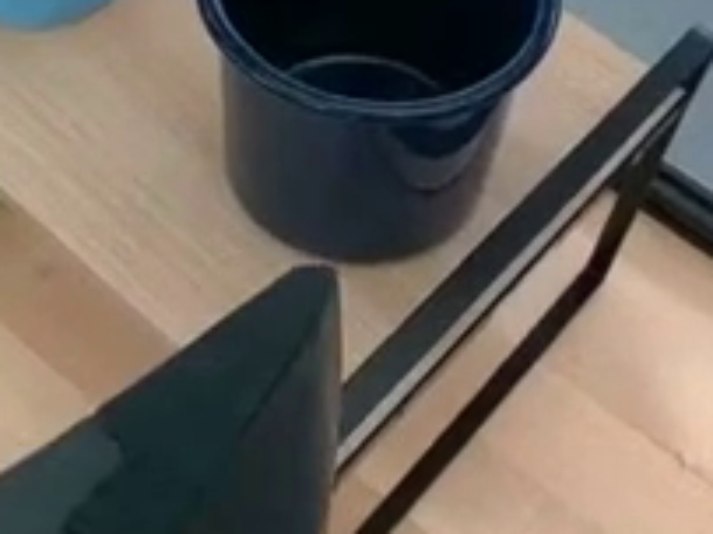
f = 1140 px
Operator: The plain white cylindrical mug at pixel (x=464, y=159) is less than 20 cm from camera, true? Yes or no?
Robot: No plain white cylindrical mug in view, so I can't say.
Operator: what depth is pixel (x=486, y=461) at
Robot: Roughly 49.1 cm.
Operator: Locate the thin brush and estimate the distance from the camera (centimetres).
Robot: I can't spot any thin brush.
Operator: Pixel (x=293, y=282) and pixel (x=251, y=26): how much farther off is the second one?
Robot: Roughly 24.1 cm.
